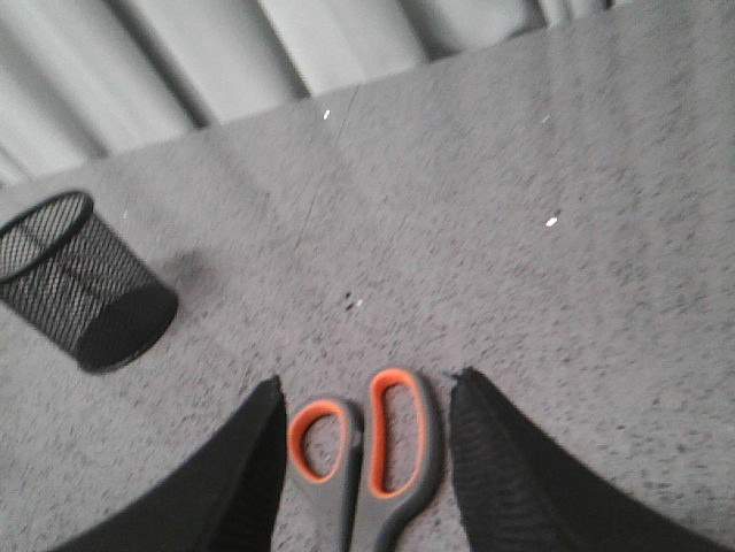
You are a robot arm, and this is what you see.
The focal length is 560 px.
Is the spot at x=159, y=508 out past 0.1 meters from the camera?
No
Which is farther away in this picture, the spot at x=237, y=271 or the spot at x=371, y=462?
The spot at x=237, y=271 is further.
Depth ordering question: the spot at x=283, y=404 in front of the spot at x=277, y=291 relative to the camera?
Yes
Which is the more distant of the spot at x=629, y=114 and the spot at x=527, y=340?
The spot at x=629, y=114 is further away.
